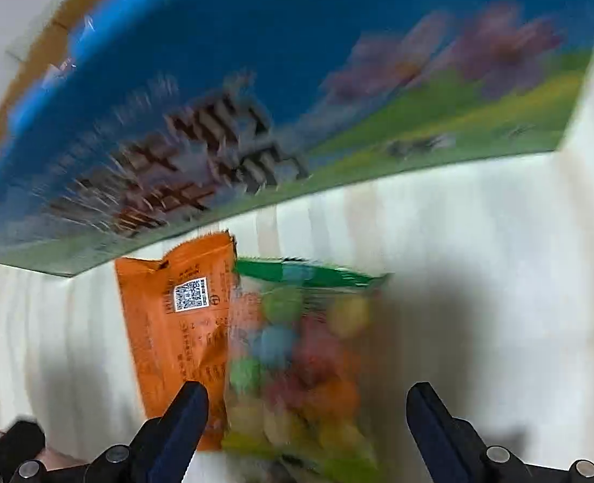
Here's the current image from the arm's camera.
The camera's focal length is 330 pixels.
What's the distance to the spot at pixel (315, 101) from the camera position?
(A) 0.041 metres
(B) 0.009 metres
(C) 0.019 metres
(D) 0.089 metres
D

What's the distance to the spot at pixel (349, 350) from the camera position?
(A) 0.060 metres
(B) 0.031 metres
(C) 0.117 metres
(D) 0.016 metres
C

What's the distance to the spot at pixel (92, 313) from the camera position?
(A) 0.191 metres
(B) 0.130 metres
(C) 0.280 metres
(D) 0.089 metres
A

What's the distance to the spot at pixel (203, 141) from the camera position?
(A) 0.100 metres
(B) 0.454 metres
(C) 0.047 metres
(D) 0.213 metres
A

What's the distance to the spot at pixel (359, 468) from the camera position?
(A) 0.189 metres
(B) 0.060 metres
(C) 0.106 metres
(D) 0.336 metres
C

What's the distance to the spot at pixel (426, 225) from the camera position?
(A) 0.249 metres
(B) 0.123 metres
B

